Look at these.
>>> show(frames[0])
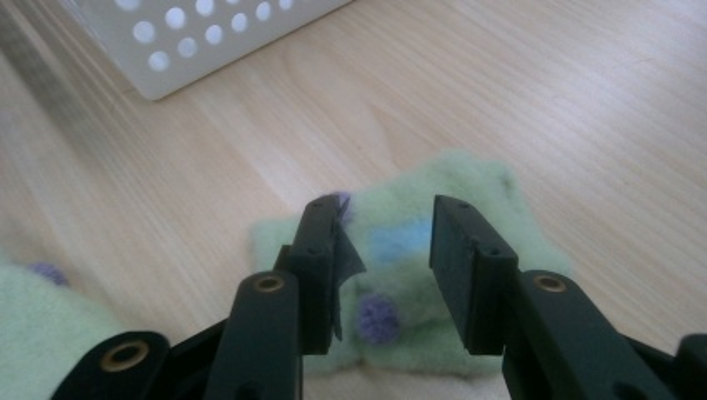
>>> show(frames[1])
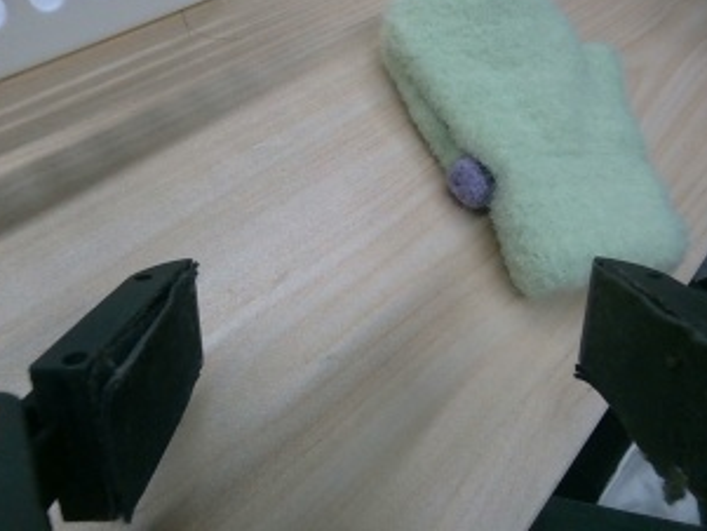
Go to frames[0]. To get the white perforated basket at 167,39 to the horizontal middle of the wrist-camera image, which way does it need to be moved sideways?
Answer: Right
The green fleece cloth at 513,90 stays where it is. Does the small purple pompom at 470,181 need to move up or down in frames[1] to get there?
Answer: Up
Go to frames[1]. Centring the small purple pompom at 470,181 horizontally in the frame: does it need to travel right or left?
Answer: Left
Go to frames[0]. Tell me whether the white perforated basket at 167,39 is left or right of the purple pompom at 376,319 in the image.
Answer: Left
